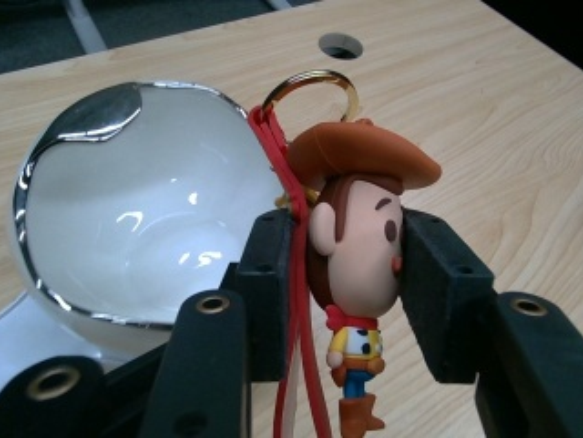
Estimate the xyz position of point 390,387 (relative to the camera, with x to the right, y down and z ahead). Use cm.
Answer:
(7.1, 12.0, 27.7)

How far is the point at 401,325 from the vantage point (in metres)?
0.30

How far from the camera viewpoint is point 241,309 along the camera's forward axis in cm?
6.9

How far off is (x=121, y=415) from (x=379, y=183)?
0.244ft

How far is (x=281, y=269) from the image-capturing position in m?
0.08

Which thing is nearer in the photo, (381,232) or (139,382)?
(139,382)

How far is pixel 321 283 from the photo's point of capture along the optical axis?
98 millimetres

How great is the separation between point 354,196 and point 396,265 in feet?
0.06

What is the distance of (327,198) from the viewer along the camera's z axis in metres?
0.10

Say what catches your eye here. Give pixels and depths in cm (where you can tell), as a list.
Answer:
- shiny steel bowl (141,210)
- cowboy-doll keychain (357,247): 9.3 cm

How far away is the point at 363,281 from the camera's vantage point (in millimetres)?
92

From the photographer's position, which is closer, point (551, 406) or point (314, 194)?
point (551, 406)

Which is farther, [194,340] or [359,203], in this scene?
[359,203]

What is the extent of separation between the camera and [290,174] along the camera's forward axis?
0.12m

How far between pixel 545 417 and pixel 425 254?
1.52 inches

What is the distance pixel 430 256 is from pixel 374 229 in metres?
0.02

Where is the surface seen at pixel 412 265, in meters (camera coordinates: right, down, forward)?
(0.028, 0.011, 0.090)

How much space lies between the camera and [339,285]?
9.4cm
